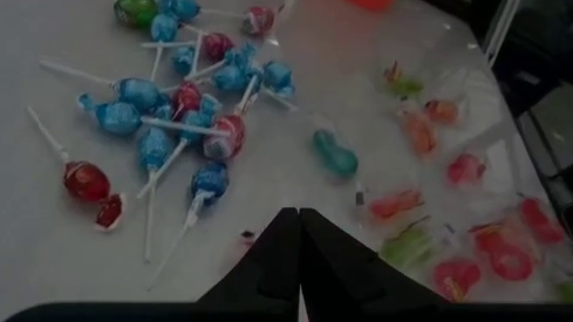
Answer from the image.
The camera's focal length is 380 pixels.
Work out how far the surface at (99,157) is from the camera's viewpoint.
Close to 21.1 cm.

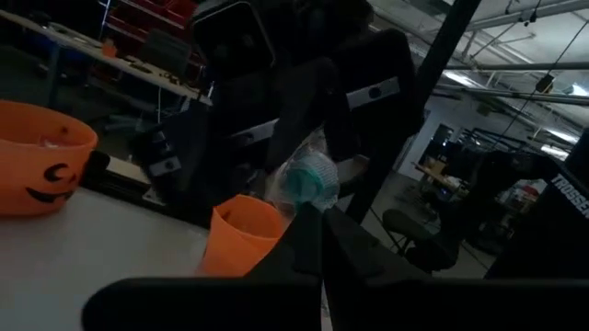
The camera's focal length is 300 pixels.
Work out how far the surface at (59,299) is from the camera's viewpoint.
Close to 36.8 cm.

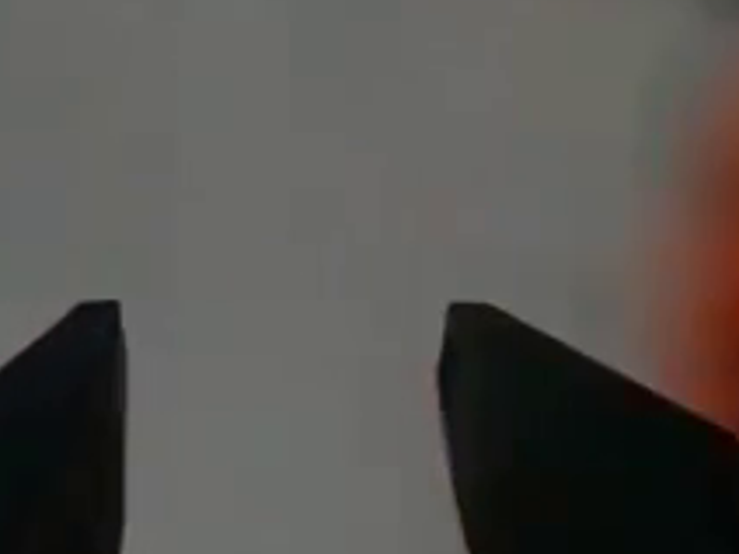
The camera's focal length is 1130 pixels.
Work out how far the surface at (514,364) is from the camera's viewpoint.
Close to 9.5 cm.

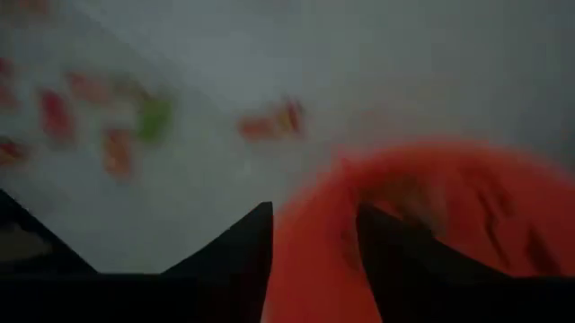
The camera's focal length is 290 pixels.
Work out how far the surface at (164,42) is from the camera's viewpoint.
Close to 24.7 cm.

